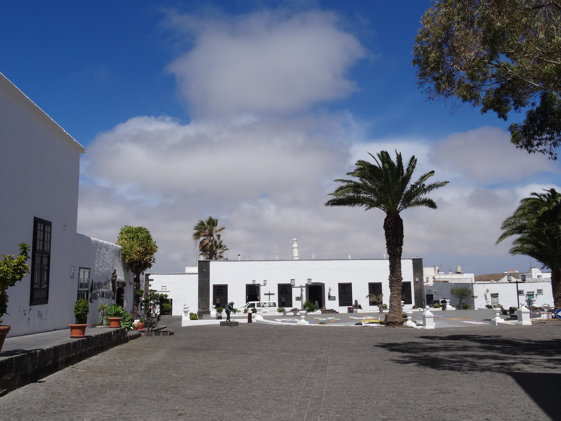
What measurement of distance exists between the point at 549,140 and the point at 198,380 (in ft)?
38.7

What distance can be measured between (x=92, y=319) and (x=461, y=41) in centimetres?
1534

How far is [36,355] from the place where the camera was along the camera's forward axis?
32.4 feet

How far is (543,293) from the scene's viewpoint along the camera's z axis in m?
57.5

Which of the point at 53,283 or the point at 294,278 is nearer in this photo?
the point at 53,283

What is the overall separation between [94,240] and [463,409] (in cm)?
1565

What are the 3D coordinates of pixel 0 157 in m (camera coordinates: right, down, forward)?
(-6.52, -1.23, 12.55)

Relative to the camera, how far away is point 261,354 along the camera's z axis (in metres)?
14.8

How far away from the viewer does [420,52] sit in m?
14.6

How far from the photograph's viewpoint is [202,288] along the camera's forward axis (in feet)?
155

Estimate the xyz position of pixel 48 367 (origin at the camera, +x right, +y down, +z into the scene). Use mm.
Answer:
(-4516, 3062, 10515)

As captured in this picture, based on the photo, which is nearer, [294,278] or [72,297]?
[72,297]

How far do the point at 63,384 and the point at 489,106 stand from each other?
12996mm

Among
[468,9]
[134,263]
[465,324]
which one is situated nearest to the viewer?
[468,9]

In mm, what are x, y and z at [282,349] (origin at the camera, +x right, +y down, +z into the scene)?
(52, 4167, 16190)

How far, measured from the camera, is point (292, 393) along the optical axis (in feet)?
29.9

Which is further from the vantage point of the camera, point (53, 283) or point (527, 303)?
point (527, 303)

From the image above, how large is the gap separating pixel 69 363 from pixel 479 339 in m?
14.2

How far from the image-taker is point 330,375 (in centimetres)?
1110

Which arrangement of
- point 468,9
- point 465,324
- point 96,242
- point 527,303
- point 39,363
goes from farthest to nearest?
1. point 527,303
2. point 465,324
3. point 96,242
4. point 468,9
5. point 39,363

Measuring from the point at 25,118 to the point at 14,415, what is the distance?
9112mm

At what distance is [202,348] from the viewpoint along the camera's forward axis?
1657 cm

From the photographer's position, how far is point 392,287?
2733 centimetres
